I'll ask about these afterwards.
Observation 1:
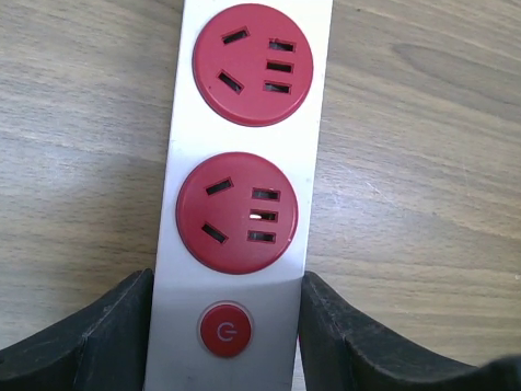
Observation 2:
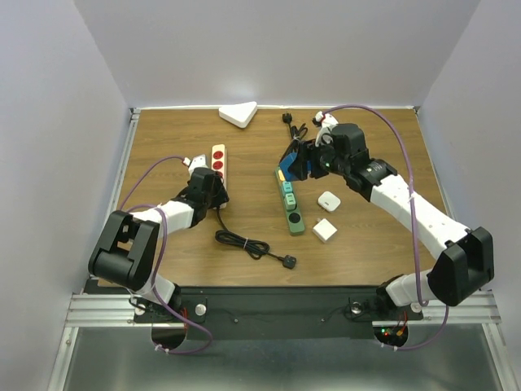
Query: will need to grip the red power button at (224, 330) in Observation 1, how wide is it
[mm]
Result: 15 millimetres
